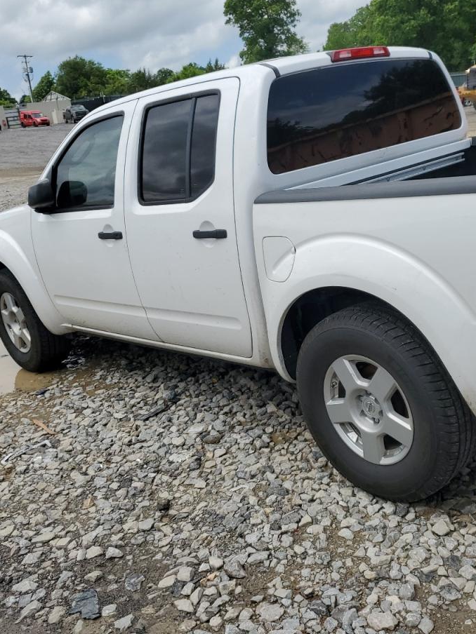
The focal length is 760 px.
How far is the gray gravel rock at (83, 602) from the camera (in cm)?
292.9
